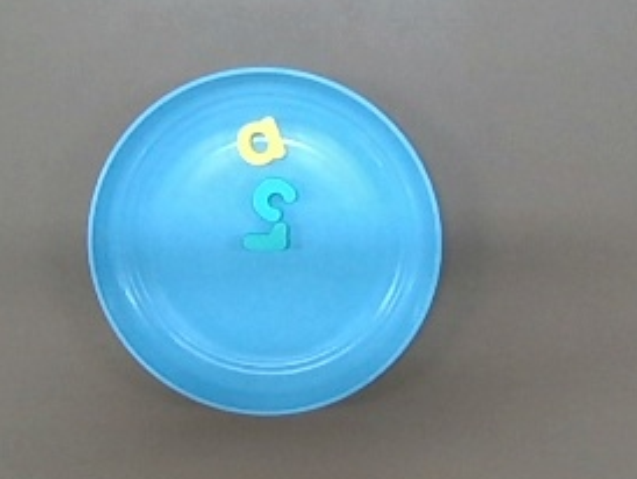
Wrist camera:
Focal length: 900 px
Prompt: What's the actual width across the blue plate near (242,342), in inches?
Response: I'd put it at 8 inches.

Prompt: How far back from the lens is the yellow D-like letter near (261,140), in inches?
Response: 20 inches from the camera.

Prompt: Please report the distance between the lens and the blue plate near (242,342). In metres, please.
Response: It's 0.53 metres away.

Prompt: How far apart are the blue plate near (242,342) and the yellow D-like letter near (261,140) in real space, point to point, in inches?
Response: Close to 5 inches.

